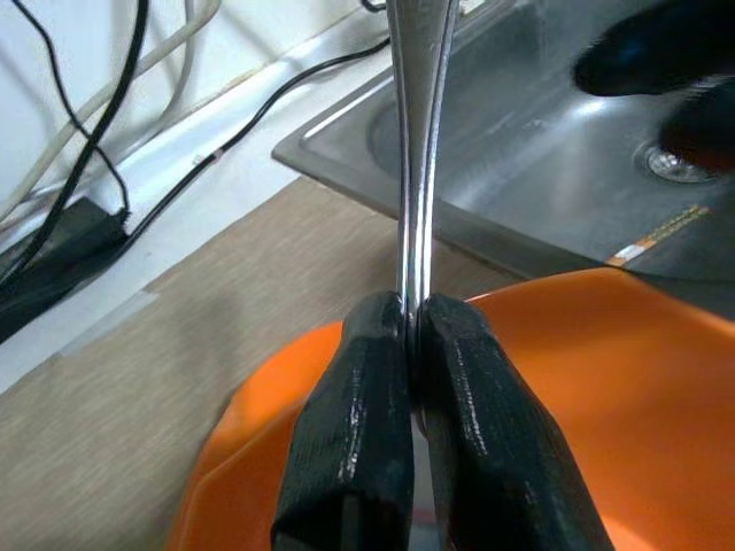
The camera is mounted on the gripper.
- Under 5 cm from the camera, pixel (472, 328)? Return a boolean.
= False
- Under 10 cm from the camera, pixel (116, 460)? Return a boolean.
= False
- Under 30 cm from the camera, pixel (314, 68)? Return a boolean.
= False
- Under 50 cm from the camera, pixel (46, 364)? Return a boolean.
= True
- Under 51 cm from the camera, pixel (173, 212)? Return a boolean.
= True
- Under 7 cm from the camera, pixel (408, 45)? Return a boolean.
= False
